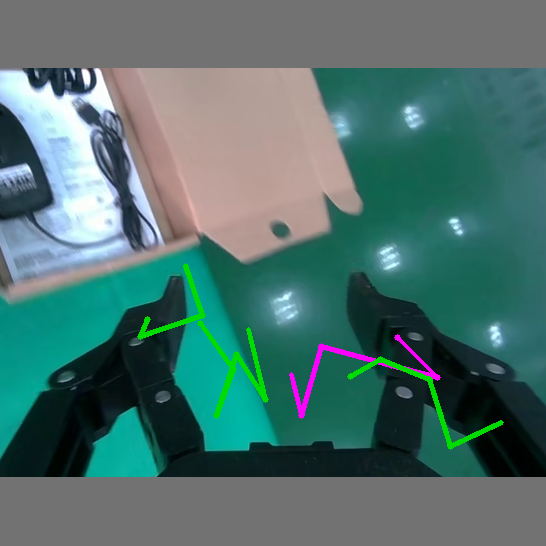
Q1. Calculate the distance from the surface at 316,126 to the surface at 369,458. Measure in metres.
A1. approx 0.493 m

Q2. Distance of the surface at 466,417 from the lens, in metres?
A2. About 0.108 m from the camera.

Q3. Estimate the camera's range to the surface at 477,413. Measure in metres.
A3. It's 0.103 m away.

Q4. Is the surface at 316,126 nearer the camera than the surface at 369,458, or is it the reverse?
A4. The nearer one is the surface at 369,458.

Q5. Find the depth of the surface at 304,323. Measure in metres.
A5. Approximately 0.505 m.

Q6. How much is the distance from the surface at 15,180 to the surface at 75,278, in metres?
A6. About 0.103 m apart.

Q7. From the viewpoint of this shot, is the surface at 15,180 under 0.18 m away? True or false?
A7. False

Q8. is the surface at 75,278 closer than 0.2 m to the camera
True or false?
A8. False

